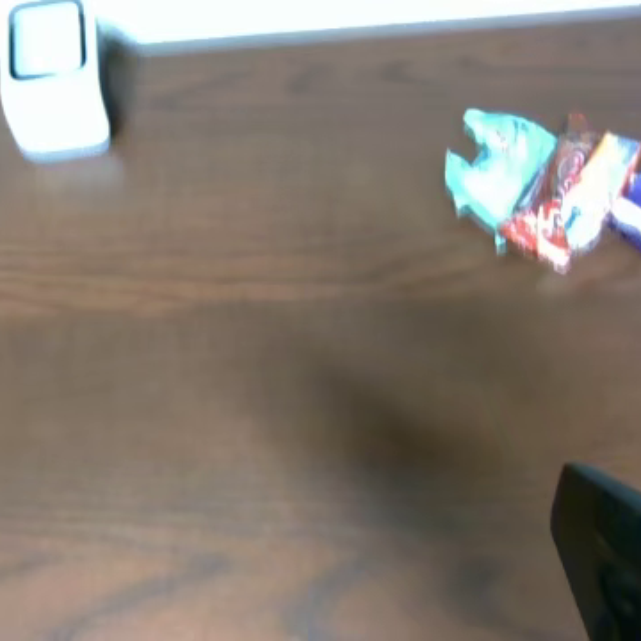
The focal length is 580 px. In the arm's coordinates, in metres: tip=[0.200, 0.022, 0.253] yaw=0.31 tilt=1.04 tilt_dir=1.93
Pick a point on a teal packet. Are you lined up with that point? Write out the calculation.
Teal packet: at (486, 184)
Going straight down, the gripper lands: below the picture
Offset right in the picture: about 0.159 m
Offset up in the picture: about 0.302 m
Picture right, in the arm's axes = (cos(yaw), sin(yaw)) = (cos(0.31), sin(0.31)) = (0.952, 0.305)
Picture up, in the arm's axes = (-sin(yaw), cos(yaw)) = (-0.305, 0.952)
Move = offset right * picture right + offset up * picture up = 0.159 * (0.952, 0.305) + 0.302 * (-0.305, 0.952) = (0.059, 0.336) m
Goal = tip + move = (0.200, 0.022) + (0.059, 0.336) = (0.259, 0.358) m
Distance to move = sqrt(0.059^2 + 0.336^2) = 0.341 m
Lined up (within 0.02 m)? 0.341 >= 0.02, so no
